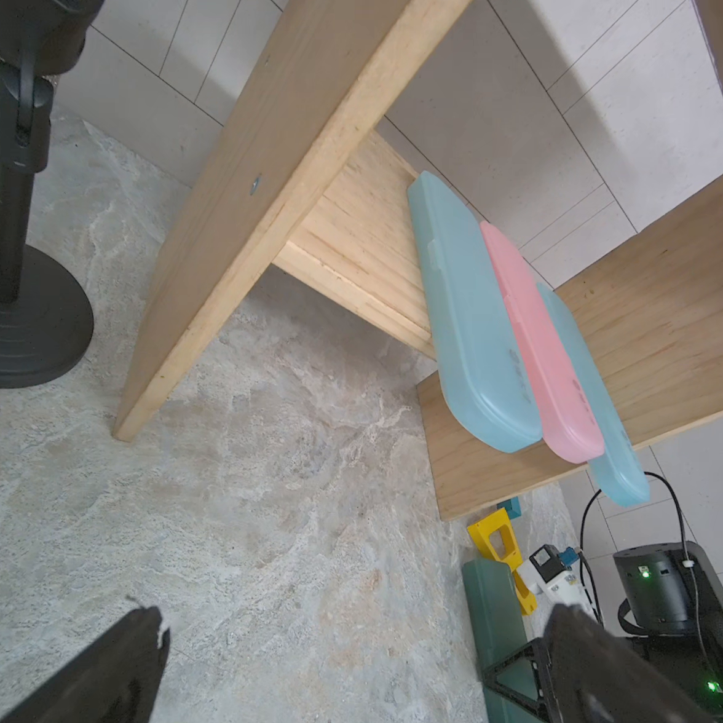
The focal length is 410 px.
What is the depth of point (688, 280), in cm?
38.2
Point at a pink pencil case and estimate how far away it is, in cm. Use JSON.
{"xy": [573, 436], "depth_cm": 27.4}
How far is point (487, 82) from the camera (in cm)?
44.1
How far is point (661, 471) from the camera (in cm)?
74.3
